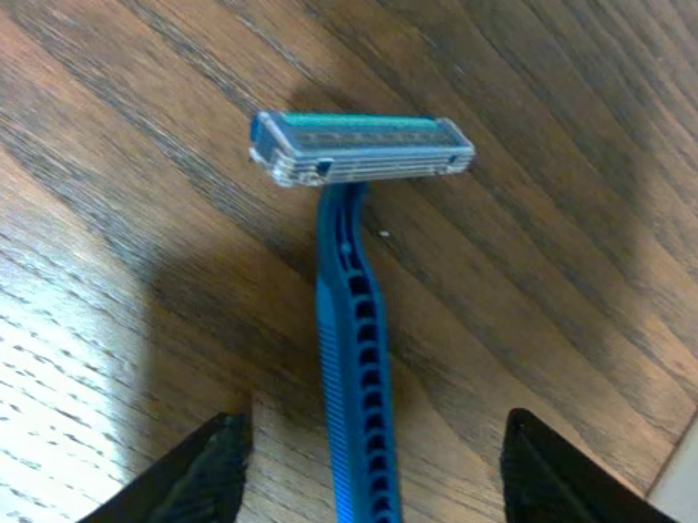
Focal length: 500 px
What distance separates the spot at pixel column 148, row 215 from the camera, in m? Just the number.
0.09
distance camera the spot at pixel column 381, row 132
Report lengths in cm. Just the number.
8
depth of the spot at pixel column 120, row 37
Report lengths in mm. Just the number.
85
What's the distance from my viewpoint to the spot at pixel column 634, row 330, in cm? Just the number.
12
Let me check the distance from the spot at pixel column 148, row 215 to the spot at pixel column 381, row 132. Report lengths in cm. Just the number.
4
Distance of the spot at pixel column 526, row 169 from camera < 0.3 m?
Yep
